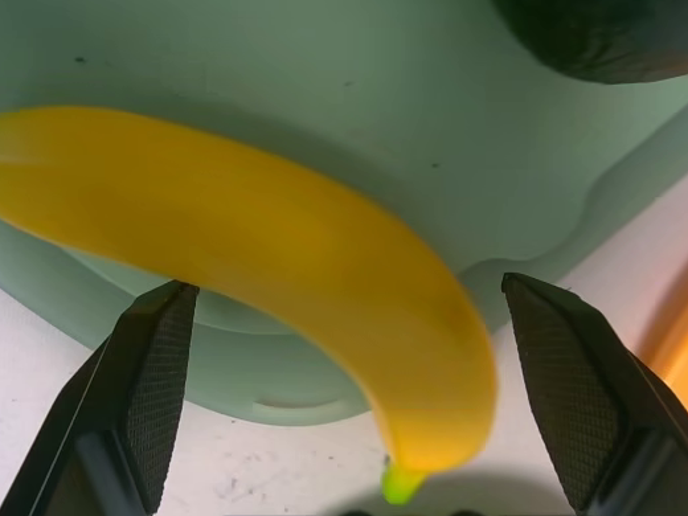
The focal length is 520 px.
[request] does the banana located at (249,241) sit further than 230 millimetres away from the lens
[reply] nope
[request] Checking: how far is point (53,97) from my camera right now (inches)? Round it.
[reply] 5 inches
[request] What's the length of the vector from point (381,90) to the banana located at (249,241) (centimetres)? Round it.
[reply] 5 centimetres
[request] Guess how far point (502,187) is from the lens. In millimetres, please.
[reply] 149 millimetres
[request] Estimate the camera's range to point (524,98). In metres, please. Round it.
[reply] 0.14 metres
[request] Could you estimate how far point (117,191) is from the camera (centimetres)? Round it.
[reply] 11 centimetres
